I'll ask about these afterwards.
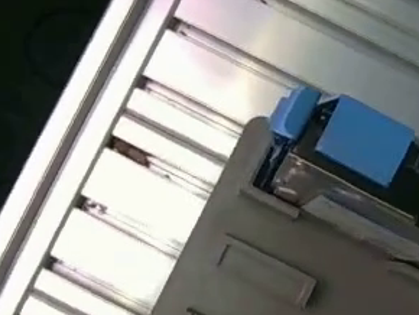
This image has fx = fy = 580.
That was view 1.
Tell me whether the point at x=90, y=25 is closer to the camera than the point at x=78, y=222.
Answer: No.
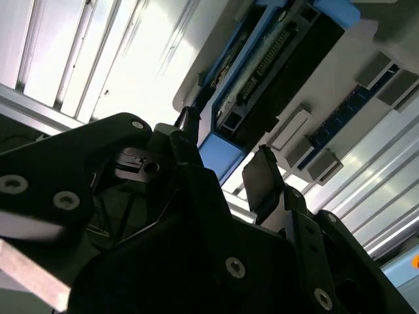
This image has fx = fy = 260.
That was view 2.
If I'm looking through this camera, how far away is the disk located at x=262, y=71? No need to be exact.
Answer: Depth: 12 centimeters.
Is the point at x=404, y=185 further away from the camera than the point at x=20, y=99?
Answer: Yes.
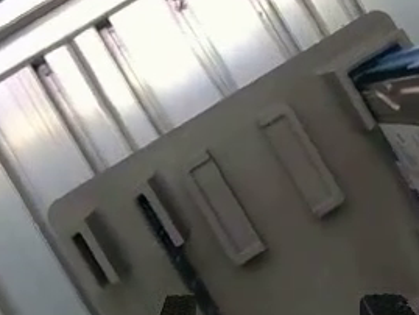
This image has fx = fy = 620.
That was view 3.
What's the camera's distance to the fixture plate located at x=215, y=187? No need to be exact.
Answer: Roughly 32 centimeters from the viewpoint.
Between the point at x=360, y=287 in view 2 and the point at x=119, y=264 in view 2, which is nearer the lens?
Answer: The nearer one is the point at x=119, y=264 in view 2.
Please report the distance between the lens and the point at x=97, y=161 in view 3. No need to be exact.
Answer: Roughly 34 centimeters.
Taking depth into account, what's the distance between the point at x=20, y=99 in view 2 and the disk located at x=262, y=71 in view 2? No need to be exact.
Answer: They're about 28 centimeters apart.
